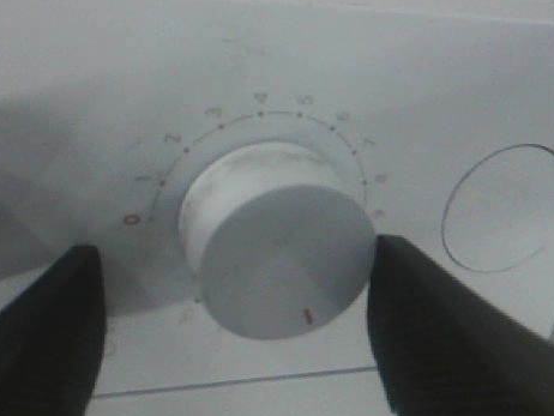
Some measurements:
**Which way do you tap the round button at (506, 206), left or right in this view, to close the gap between it and the white dial?**
Left.

**To slide the white dial until it touches the round button at (506, 206), which way, left or right, must the white dial be pushed as seen in the image?**
Right.

